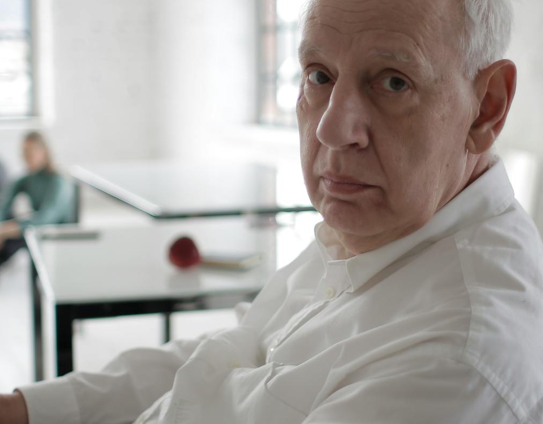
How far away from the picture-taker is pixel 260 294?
1.37 metres

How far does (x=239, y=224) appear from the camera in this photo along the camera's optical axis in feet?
10.1

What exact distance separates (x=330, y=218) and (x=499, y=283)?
24 cm

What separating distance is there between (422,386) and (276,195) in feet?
8.18

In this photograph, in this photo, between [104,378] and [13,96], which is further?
[13,96]

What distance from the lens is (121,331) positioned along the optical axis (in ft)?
12.9

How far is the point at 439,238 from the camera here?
1023 millimetres

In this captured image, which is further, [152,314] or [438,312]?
[152,314]

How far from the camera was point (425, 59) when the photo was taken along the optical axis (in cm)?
99

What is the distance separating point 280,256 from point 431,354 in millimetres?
1640

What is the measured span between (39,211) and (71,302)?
3296mm

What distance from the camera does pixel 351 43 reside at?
102 centimetres

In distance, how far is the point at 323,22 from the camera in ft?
3.43

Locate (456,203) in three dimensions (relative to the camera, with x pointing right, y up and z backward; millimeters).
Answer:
(238, 12, -1039)

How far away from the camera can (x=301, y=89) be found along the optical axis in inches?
44.4

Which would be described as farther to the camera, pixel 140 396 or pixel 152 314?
pixel 152 314

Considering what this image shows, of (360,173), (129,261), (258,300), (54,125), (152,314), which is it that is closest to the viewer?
(360,173)

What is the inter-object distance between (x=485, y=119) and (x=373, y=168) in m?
0.18

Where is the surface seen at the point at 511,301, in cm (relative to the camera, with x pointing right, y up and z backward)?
(27, -10, -91)

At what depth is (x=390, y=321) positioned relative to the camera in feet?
3.10

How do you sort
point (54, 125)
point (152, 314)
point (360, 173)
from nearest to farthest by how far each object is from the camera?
point (360, 173)
point (152, 314)
point (54, 125)

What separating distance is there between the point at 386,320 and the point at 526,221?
258 millimetres

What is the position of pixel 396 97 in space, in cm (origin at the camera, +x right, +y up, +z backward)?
(16, 15, -101)
